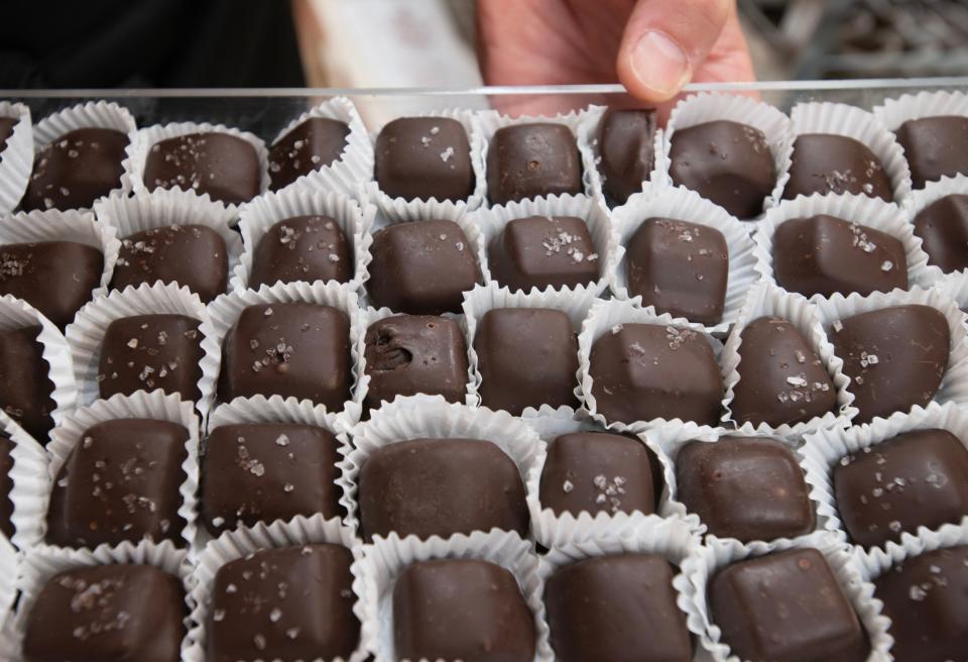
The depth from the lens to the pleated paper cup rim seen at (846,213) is 30.3 centimeters.
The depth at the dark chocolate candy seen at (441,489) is 26.0 centimeters.
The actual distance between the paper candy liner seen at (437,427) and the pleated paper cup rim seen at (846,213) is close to 10.4 centimeters.
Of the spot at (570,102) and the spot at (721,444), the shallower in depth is the spot at (721,444).
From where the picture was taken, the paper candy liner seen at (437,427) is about 27.4 centimeters away.
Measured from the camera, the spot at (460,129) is 31.1 centimeters away.
